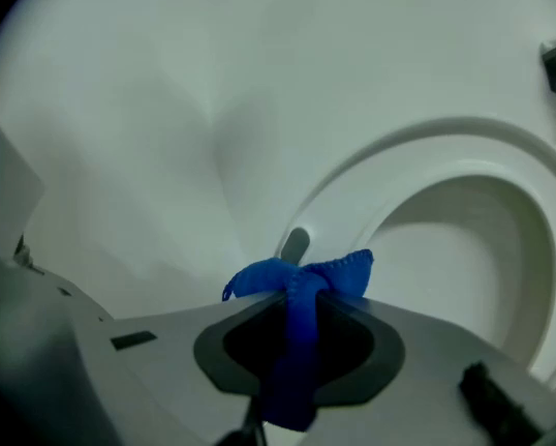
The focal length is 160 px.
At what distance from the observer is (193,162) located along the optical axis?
47.4 cm

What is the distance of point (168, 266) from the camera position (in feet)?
1.404

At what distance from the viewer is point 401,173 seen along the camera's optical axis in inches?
3.04

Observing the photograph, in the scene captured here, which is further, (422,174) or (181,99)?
(181,99)

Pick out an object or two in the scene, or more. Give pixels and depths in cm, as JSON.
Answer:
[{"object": "cloth", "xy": [301, 277], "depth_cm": 10.1}, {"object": "seat", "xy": [422, 151], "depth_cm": 6.6}]

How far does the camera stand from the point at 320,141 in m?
0.334

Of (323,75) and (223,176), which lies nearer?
(323,75)

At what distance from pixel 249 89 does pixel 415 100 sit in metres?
0.441

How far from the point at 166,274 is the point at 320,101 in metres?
0.627

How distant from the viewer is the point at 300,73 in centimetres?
29.2

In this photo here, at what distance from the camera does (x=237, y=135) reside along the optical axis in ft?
1.508

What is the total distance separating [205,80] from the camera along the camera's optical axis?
1.415ft

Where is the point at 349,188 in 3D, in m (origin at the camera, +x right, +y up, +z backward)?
(0.050, 0.024, -0.100)

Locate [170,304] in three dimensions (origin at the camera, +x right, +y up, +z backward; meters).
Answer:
(-0.341, -0.254, -0.421)

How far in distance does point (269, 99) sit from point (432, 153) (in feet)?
1.441

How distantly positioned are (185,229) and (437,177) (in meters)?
0.568

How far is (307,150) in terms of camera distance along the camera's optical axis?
0.361 meters

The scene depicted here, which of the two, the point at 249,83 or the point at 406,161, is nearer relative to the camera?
the point at 406,161
